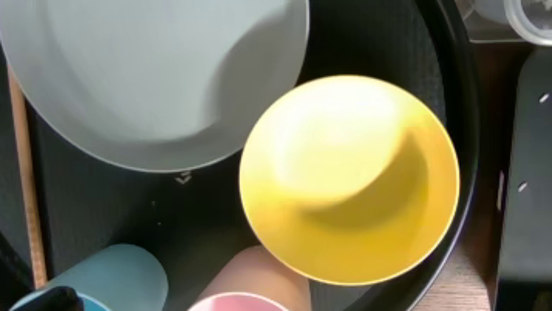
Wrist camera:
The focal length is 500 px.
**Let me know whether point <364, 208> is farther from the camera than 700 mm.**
No.

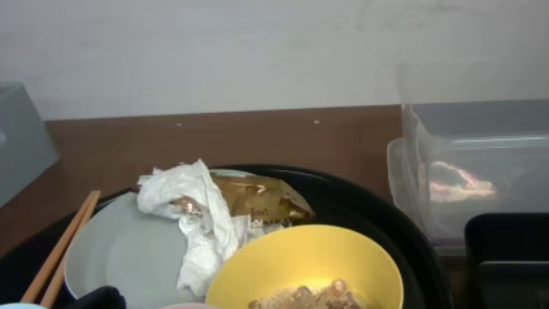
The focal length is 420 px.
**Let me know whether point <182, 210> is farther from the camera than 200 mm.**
Yes.

